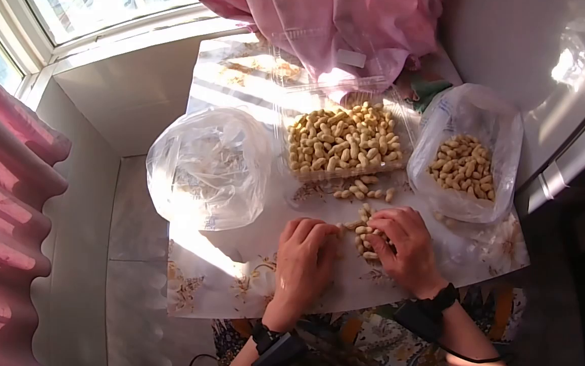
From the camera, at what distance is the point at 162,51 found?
0.76 meters

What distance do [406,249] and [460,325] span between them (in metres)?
0.14

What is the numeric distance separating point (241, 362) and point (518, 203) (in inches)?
20.35

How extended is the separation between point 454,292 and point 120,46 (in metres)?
0.97

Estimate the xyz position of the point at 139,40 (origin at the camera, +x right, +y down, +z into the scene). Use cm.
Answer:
(-43.9, -38.7, 72.9)

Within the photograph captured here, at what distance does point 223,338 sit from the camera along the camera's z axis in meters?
0.51

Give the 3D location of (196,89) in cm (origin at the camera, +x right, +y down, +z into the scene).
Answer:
(-20.9, -19.8, 62.7)

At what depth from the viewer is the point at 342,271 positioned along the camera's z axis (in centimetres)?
44.1

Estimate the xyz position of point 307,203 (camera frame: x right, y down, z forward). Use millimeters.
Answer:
(24, 33, 494)

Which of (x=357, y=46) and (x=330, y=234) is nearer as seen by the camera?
(x=330, y=234)

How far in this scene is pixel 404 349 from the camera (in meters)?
0.52

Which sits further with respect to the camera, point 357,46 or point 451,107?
point 357,46

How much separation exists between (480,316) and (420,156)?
337 millimetres

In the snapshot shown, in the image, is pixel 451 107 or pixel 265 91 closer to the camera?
pixel 451 107

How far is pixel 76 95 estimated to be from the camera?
0.83 m

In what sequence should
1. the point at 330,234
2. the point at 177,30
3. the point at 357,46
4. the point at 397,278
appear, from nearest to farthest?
1. the point at 397,278
2. the point at 330,234
3. the point at 357,46
4. the point at 177,30

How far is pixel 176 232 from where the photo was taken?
486 millimetres

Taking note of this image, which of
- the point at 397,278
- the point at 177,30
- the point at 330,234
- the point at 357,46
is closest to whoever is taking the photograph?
the point at 397,278

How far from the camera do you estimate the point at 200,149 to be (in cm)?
55.5

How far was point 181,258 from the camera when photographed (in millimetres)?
469

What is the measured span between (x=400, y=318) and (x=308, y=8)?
0.60m

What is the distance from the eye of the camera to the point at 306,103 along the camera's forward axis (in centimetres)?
57.9

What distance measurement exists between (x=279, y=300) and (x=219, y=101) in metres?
0.40
